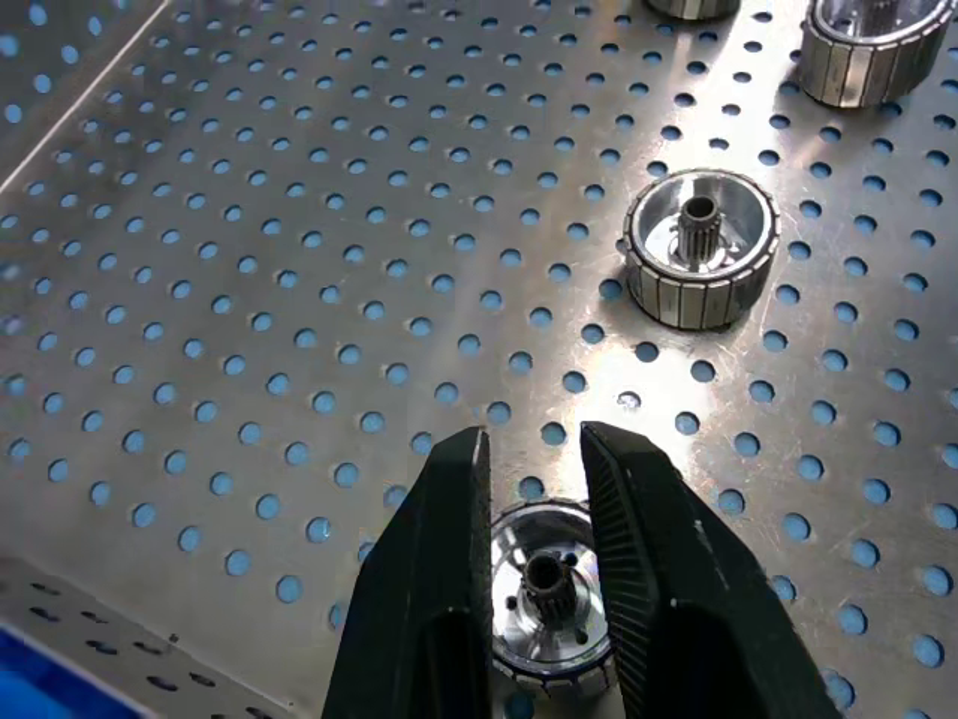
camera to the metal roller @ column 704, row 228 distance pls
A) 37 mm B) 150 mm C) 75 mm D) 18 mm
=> B) 150 mm
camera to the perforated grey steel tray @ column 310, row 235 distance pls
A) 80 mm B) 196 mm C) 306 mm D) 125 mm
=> B) 196 mm
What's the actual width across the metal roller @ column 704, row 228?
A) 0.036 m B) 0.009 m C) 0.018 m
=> A) 0.036 m
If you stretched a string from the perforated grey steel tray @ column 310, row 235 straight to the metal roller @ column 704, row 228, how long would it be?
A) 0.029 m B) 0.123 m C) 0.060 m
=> B) 0.123 m
